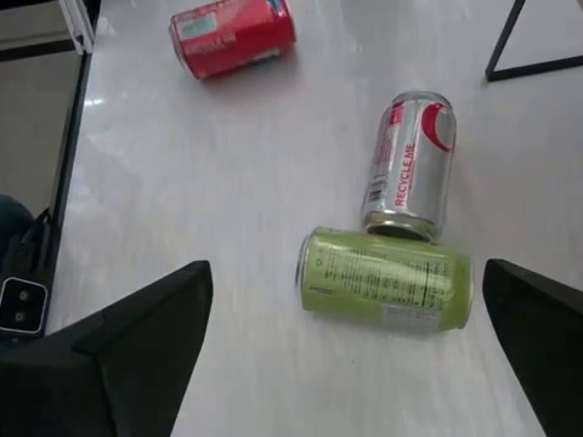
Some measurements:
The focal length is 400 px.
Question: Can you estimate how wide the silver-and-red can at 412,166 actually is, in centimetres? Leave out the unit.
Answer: 5.9

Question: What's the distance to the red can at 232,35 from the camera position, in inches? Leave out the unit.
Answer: 15.1

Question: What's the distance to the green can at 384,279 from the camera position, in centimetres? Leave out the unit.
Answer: 27.1

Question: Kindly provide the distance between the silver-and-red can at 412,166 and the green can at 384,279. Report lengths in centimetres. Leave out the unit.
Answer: 8.9

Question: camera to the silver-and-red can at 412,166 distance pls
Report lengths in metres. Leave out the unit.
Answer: 0.298

